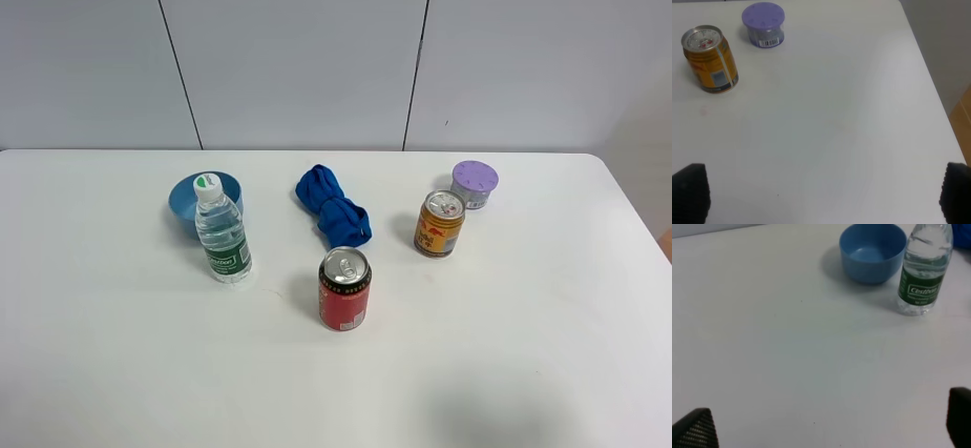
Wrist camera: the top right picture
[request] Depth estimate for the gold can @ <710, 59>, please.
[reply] Approximately 16.3 inches.
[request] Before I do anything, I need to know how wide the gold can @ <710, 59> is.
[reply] It's about 2.6 inches across.
